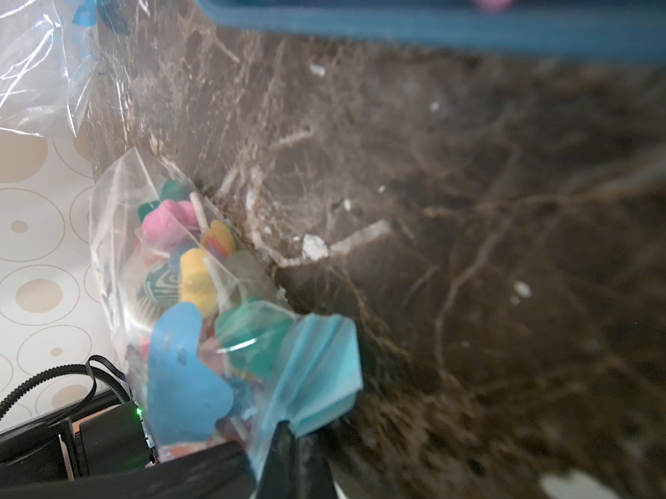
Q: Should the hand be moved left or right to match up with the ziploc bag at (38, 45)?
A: left
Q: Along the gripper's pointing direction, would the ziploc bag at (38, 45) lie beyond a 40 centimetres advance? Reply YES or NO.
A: NO
